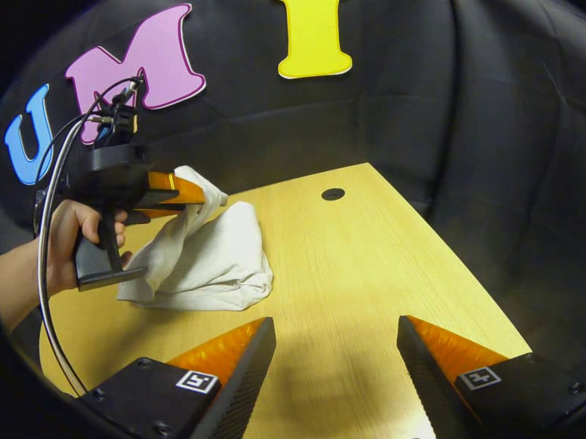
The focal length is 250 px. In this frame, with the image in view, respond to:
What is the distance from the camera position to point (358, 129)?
22.73 inches

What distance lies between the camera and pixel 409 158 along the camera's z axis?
2.023ft

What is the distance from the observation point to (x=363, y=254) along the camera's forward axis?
1.267ft

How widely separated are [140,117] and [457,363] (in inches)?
25.55

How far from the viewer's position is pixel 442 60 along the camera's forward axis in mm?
382

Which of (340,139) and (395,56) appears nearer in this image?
(395,56)

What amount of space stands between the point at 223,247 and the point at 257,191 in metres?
0.296

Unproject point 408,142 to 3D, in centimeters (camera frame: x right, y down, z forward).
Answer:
(31.3, -24.5, 58.0)

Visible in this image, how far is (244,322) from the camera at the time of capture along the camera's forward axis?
32.4 centimetres

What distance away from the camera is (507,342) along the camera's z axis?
0.169 meters

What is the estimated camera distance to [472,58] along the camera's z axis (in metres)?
0.316

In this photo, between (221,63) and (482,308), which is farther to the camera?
(221,63)

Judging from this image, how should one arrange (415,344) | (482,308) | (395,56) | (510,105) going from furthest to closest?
(395,56), (510,105), (482,308), (415,344)

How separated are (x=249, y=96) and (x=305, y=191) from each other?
30.2cm

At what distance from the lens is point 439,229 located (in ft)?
2.248

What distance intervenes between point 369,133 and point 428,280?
0.468 metres

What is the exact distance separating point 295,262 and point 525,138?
58.9 cm

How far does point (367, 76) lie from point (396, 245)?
438 mm

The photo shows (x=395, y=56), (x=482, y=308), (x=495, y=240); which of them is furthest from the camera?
(x=495, y=240)

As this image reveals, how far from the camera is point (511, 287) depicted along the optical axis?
496 mm

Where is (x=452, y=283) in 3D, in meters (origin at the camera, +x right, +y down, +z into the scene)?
(0.226, 0.108, 0.281)

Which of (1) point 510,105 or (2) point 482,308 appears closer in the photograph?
(2) point 482,308

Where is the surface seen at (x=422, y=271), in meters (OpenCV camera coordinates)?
(0.192, 0.090, 0.318)
